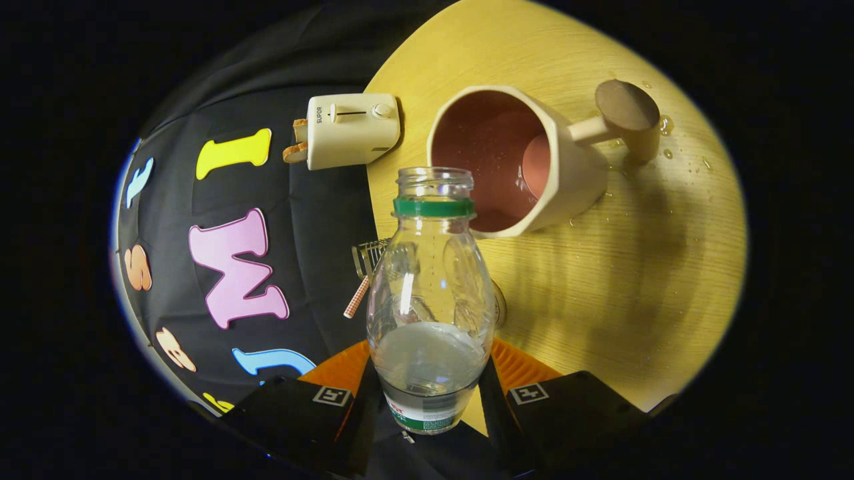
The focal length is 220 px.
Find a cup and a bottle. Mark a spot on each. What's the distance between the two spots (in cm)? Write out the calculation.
Cup: at (510, 159), depth ≈ 16.7 cm
Bottle: at (430, 300), depth ≈ 8.3 cm
Gap across the image ≈ 13.2 cm
Depth gap = 16.7 − 8.3 = 8.4 cm
Straight-line distance = √(gap across the image² + depth gap²) = √(13.2² + 8.4²) = 15.6 cm
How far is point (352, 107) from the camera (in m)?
0.271
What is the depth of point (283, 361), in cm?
46.4
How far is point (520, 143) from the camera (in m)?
0.159
